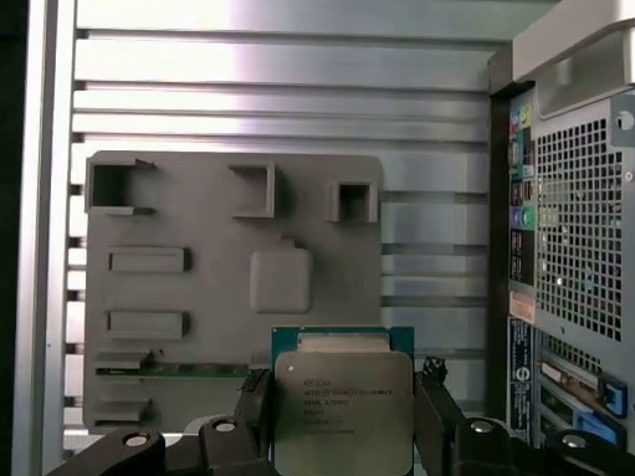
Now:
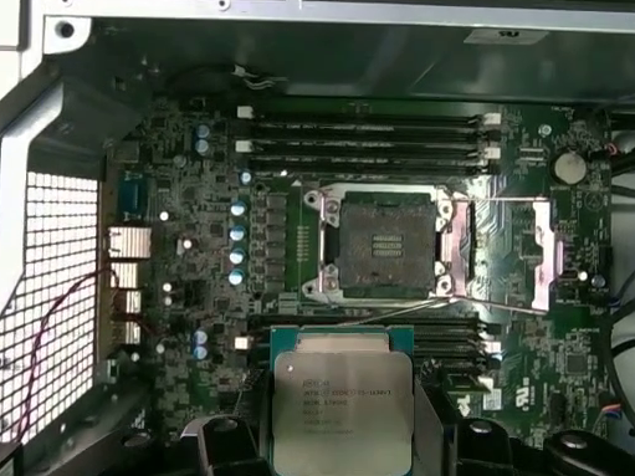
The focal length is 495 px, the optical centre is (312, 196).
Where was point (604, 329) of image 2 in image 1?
out of view
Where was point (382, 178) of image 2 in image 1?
out of view
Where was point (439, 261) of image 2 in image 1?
out of view
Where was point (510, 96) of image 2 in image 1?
out of view
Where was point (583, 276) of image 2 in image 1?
out of view
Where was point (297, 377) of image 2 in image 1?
moved
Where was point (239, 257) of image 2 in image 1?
hidden
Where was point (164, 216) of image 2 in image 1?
hidden
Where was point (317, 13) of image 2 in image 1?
out of view
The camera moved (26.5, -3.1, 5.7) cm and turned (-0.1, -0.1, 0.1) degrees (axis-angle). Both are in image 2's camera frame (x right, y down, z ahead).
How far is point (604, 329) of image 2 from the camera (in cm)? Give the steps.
In image 1: out of view, so can't triangulate
Depth by eye ≈ 29.6 cm
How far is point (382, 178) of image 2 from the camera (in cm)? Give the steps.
In image 1: out of view, so can't triangulate
Depth by eye ≈ 30.7 cm
